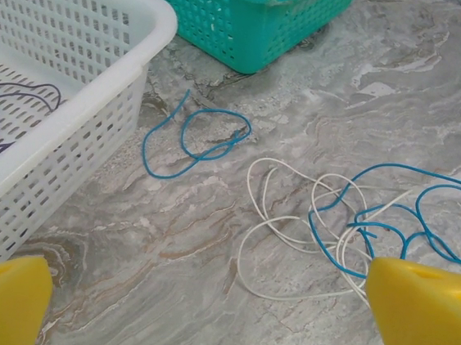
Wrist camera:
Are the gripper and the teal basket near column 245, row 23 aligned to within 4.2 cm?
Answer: no
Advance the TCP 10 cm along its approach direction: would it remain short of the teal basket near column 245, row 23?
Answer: yes
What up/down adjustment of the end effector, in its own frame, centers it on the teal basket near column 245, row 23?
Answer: The gripper's vertical error to the teal basket near column 245, row 23, expressed in its own frame, is 5.6 cm up.
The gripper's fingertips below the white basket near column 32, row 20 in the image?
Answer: Yes.
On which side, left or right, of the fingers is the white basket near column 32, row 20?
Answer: Left!
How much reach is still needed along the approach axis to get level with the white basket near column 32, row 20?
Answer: I'd say 23.9 cm.
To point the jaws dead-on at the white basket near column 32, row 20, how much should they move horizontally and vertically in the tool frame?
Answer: It's 15.7 cm to the left and 5.8 cm up.
